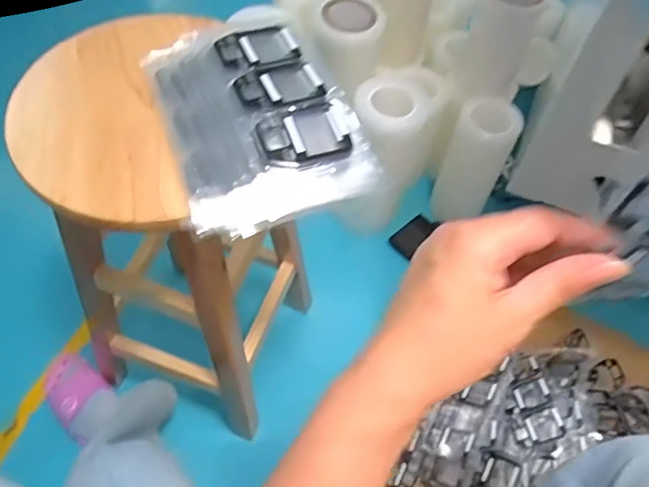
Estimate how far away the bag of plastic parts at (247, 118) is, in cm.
51.8
